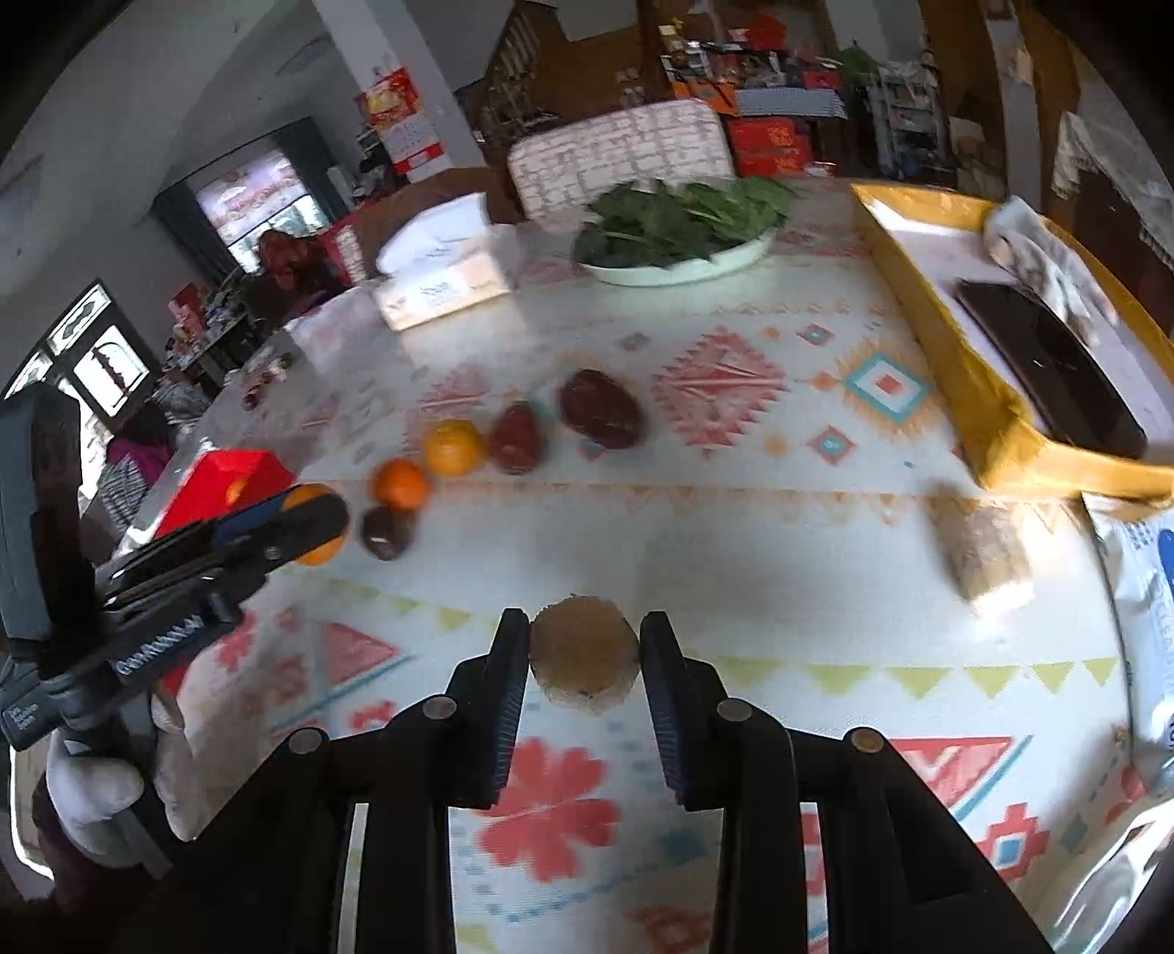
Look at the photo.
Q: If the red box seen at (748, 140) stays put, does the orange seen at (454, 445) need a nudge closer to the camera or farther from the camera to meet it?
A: farther
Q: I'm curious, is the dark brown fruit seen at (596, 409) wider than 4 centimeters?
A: No.
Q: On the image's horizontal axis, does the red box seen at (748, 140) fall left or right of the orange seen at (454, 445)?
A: right
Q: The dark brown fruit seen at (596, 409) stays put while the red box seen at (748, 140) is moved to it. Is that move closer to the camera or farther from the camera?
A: closer
